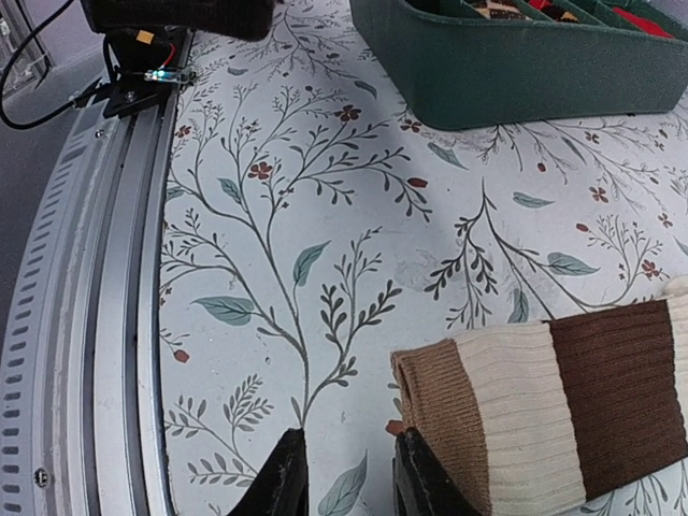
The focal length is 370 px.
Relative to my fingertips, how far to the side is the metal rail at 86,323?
147 millimeters left
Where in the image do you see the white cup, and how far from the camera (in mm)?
No white cup in this image
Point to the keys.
No keys visible
